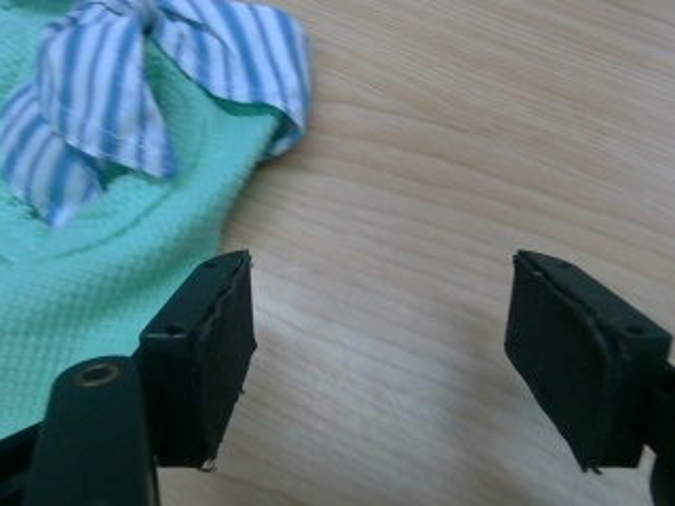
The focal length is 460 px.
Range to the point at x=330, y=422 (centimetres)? approximately 10.7 cm
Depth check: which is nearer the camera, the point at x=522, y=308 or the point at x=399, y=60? the point at x=522, y=308
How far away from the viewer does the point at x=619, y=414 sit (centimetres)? approximately 6.7 cm
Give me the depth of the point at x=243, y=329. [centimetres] approximately 8.9 cm
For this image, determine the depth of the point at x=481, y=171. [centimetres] approximately 13.8 cm
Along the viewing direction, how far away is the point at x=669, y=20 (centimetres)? approximately 16.7 cm
